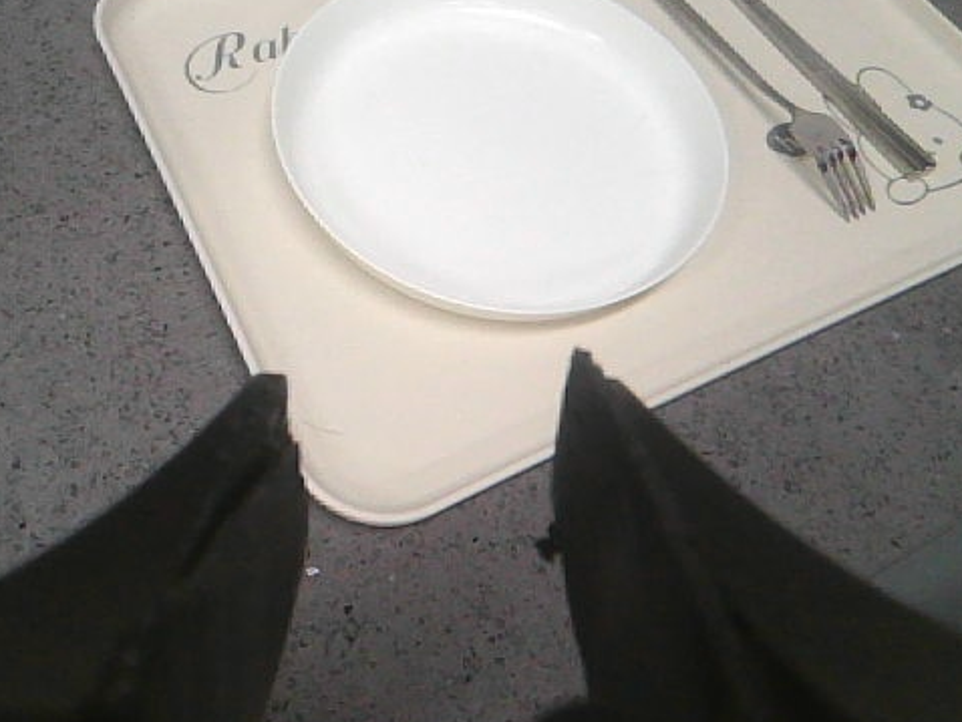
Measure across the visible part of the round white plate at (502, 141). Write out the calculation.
Real size: about 18.1 cm
Edge pixels: (281, 69), (716, 214)
Size in the image = sqrt((716 - 281)^2 + (214 - 69)^2) = 459 px
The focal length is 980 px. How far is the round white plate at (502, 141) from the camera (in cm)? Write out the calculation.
Depth = focal length * real size / size in the image = 980 * 18.1 / 459 = 38.6 cm
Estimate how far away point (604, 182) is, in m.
0.399
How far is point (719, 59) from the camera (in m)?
0.454
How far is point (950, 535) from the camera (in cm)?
33.3
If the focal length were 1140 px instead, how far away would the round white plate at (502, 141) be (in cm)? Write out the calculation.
Depth = focal length * real size / size in the image = 1140 * 18.1 / 459 = 45.0 cm
